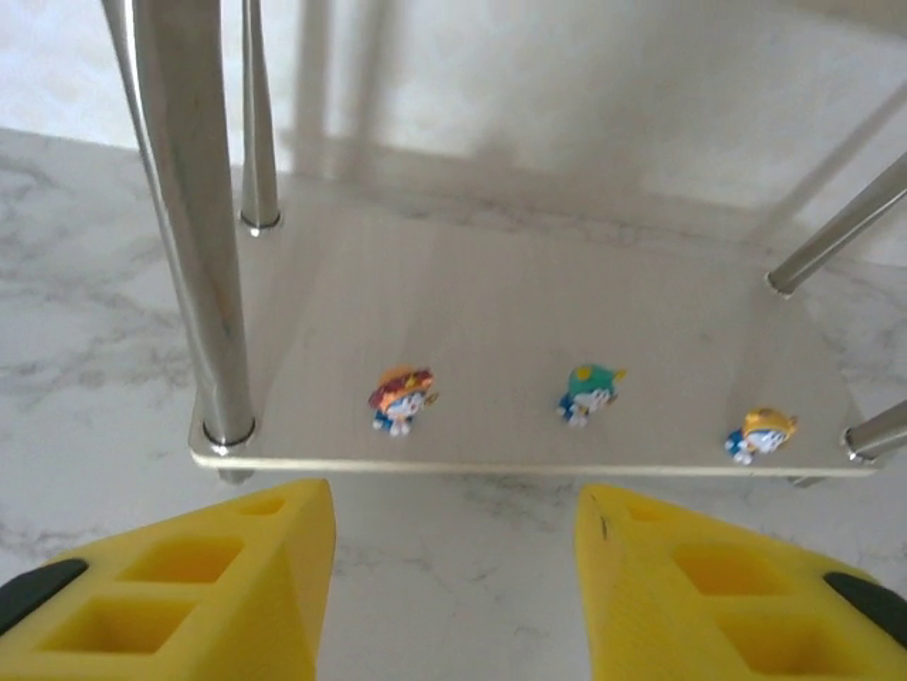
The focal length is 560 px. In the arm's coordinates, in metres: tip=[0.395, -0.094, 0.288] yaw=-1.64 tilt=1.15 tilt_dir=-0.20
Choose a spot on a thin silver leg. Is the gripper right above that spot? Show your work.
Thin silver leg: at (197, 213)
Going straight down, the gripper lands at: (321, 661)
Error right in the picture ≈ -0.071 m
Error up in the picture ≈ 0.095 m
Picture right, in the arm's axes = (cos(yaw), sin(yaw)) = (cos(-1.64), sin(-1.64)) = (-0.069, -0.998)
Picture up, in the arm's axes = (-sin(yaw), cos(yaw)) = (0.998, -0.069)
Move = error right * picture right + error up * picture up = -0.071 * (-0.069, -0.998) + 0.095 * (0.998, -0.069) = (0.100, 0.064) m
New position = tip + move = (0.395, -0.094) + (0.100, 0.064) = (0.495, -0.030) m
Distance to move = sqrt(0.100^2 + 0.064^2) = 0.119 m
Lined up (within 0.02 m)? 0.119 >= 0.02, so no
